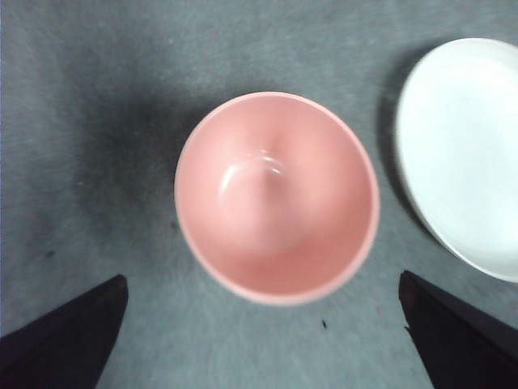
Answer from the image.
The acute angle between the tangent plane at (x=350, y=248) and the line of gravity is 26°.
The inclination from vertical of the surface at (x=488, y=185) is 87°.
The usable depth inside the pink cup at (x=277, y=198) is 50 mm.
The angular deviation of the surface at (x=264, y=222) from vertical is 83°.
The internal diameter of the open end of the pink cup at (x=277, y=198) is 115 mm.
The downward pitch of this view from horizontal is 72°.
